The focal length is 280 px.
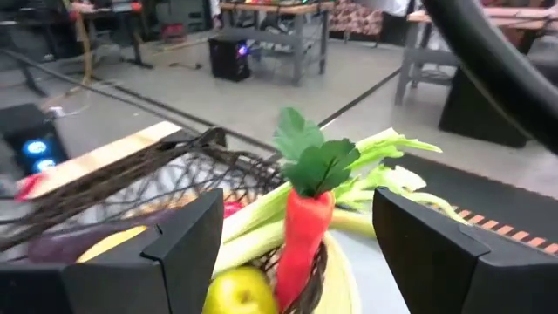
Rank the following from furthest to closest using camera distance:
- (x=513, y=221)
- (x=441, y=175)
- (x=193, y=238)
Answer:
1. (x=441, y=175)
2. (x=513, y=221)
3. (x=193, y=238)

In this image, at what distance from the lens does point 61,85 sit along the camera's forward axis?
327.2 centimetres

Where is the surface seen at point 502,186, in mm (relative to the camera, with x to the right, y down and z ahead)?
(1386, 198, 1720)

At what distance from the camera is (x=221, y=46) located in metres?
3.259

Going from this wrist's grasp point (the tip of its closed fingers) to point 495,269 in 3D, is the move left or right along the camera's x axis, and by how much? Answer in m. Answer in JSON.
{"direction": "right", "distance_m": 0.031}

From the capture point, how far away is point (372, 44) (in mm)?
4673

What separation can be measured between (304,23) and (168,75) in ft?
6.055

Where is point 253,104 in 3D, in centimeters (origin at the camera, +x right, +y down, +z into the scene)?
(-23.7, -49.9, 284.8)

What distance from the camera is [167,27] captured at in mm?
4560

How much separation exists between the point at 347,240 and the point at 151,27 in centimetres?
495.2

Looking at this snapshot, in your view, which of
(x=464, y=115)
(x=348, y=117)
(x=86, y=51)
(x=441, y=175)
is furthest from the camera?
(x=86, y=51)

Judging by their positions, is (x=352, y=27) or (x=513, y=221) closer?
(x=513, y=221)

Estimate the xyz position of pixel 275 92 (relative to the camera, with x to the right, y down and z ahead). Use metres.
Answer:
(-0.011, -0.664, 3.087)

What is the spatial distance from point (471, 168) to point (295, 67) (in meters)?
2.037

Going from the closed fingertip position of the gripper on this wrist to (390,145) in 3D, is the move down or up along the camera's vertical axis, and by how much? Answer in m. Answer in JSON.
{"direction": "up", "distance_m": 0.027}

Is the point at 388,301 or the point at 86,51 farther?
the point at 86,51

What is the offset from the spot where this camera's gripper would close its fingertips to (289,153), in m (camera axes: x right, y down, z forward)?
(-0.001, -0.019, 0.095)

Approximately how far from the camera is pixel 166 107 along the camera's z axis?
2767mm

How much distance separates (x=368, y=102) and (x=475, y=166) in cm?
120.3

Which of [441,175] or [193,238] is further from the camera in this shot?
[441,175]

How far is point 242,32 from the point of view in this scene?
132.02 inches

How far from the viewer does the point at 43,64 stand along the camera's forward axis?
10.992 ft

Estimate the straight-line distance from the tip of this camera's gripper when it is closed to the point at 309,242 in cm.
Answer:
12.2

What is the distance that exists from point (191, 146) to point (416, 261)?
0.538 metres

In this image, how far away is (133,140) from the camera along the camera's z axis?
1.943 feet

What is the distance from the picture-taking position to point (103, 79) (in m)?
3.490

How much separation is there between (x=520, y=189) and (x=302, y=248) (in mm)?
2060
